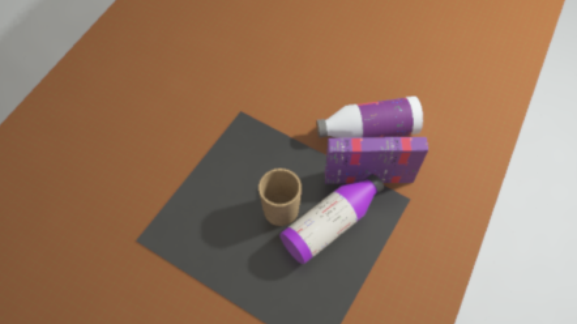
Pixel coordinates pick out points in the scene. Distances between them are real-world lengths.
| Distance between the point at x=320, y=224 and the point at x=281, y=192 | 4.1 inches |
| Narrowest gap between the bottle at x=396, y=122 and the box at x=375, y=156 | 1.6 inches |
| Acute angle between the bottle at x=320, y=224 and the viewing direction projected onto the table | 51° |
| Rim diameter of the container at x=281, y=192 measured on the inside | 2.2 inches |
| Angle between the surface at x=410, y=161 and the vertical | 0° |
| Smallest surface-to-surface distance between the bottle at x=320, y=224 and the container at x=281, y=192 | 0.5 inches |
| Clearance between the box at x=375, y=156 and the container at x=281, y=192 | 2.2 inches |
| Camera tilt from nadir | 30° |
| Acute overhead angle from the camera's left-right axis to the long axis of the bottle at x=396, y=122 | 9° |
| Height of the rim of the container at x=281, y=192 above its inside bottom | 3.0 inches |
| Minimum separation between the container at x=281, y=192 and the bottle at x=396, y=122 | 4.1 inches |
